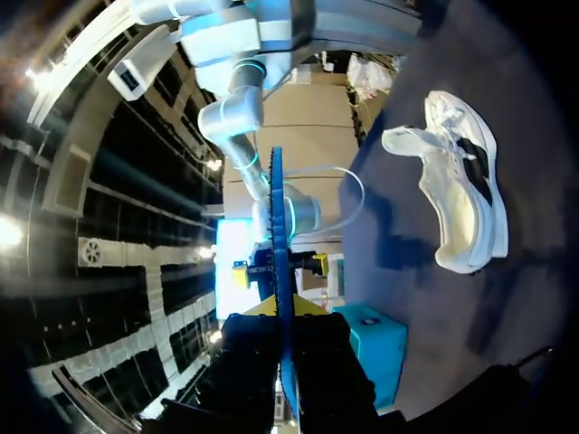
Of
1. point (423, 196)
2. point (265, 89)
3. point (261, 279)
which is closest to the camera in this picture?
point (261, 279)

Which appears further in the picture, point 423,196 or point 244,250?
point 244,250

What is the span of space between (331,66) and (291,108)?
0.883 m

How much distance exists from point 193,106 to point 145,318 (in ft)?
21.318

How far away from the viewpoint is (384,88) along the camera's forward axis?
1.474 metres

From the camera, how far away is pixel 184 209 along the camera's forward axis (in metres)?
5.292

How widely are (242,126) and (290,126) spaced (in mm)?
2230

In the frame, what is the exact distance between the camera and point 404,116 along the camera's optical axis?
362 millimetres

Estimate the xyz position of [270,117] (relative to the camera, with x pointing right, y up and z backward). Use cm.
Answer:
(-25.4, 147.4, -243.5)

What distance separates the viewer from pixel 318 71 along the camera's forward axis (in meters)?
2.150

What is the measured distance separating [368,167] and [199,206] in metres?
6.312

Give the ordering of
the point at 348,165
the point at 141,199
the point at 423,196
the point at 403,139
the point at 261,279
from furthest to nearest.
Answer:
1. the point at 141,199
2. the point at 348,165
3. the point at 423,196
4. the point at 261,279
5. the point at 403,139

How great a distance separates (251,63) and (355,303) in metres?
1.081

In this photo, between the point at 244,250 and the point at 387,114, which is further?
the point at 244,250

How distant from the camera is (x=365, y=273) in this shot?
2.319 feet

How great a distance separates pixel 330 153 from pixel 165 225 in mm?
4622

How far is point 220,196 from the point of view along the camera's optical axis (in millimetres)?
6983

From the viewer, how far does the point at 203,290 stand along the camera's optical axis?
6.229 m

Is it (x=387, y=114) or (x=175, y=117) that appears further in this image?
(x=175, y=117)

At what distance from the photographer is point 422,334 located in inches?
11.76

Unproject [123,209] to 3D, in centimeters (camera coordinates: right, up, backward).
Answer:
(-367.6, 27.3, -310.1)

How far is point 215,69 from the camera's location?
48.4cm

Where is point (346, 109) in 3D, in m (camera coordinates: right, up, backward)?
(0.898, 1.700, -2.459)
